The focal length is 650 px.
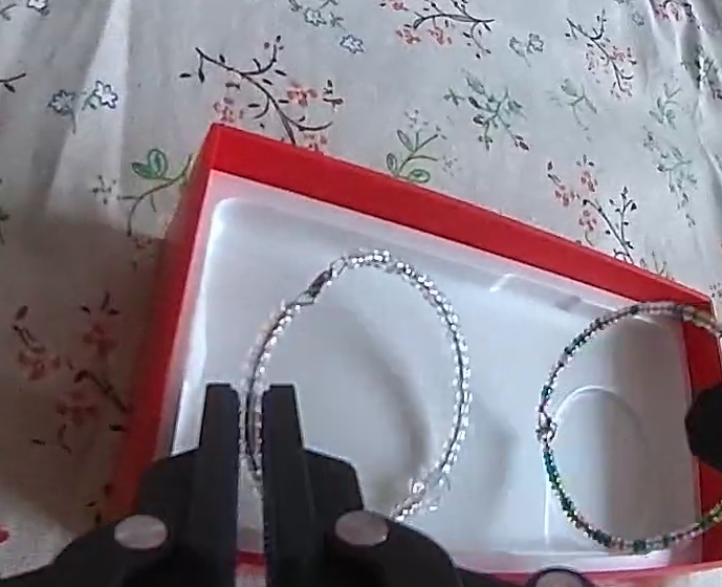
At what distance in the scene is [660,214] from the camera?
0.977 ft

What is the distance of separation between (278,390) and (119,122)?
0.361 feet

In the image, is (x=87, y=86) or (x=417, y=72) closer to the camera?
(x=87, y=86)

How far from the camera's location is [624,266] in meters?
0.188

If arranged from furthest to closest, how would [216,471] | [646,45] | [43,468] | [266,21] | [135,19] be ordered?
[646,45] → [266,21] → [135,19] → [43,468] → [216,471]

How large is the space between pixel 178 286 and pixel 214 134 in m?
0.037

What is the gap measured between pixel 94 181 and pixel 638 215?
0.788 ft

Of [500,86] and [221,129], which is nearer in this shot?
[221,129]

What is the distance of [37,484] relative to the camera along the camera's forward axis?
137 mm

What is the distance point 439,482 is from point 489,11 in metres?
0.227

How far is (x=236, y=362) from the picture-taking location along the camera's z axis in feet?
0.457

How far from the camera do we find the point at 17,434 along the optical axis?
13.7 centimetres

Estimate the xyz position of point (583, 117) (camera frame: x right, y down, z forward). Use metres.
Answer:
(0.111, -0.082, 0.294)

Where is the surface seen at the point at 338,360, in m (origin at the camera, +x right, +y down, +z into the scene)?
(-0.005, 0.016, 0.152)

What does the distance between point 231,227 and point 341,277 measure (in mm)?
30

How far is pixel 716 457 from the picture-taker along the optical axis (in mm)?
124

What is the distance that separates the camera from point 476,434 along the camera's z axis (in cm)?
16.4

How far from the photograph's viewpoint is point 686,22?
366 millimetres

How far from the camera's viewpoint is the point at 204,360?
0.445ft

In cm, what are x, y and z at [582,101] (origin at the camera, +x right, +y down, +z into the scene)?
(11.4, -9.3, 30.2)

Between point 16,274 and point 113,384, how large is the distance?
39 millimetres

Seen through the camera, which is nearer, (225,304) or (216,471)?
(216,471)

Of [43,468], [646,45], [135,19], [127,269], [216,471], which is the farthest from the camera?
[646,45]
